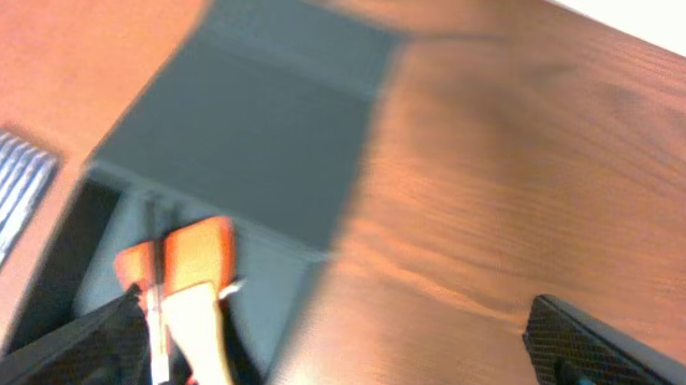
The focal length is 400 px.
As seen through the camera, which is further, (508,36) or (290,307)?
(508,36)

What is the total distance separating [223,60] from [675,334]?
1.773 feet

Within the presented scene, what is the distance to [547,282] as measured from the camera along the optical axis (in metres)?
0.417

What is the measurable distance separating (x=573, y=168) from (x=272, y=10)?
1.171 feet

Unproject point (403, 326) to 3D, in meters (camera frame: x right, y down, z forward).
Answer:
(0.059, 0.131, 0.400)

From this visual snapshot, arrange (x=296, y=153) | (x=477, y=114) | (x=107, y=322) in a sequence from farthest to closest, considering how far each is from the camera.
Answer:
(x=477, y=114) → (x=296, y=153) → (x=107, y=322)

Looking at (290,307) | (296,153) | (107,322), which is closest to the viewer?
(107,322)

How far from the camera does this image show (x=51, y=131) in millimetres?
381

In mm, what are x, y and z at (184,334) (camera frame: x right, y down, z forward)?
(-136, 122, 344)

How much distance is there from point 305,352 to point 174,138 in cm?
23.1

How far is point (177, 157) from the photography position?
328mm

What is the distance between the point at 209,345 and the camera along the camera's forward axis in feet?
1.137

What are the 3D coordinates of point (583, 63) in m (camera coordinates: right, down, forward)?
(0.263, -0.141, 0.440)

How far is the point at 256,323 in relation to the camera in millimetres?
384

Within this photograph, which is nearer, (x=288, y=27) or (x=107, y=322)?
(x=107, y=322)

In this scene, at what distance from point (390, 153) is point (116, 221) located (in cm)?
27.4

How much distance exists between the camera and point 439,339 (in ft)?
1.320

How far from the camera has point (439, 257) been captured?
40.8 cm

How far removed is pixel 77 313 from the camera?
0.365 meters

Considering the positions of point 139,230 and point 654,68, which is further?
point 654,68

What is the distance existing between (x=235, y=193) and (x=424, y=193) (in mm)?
190

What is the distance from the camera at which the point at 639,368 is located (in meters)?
0.064

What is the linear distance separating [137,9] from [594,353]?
465 millimetres
